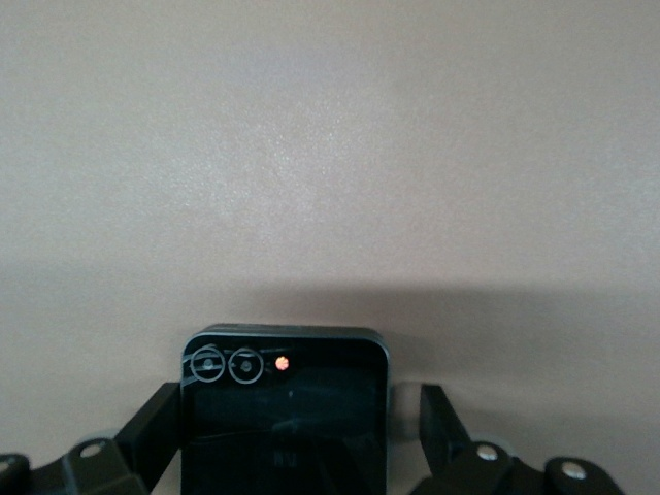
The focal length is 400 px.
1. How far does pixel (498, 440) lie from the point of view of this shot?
~142 millimetres
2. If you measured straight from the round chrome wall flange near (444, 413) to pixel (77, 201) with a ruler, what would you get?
can't see any round chrome wall flange
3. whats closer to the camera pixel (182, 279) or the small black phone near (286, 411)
the small black phone near (286, 411)
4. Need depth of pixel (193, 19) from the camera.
~153 millimetres
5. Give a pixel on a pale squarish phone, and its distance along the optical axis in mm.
not in view
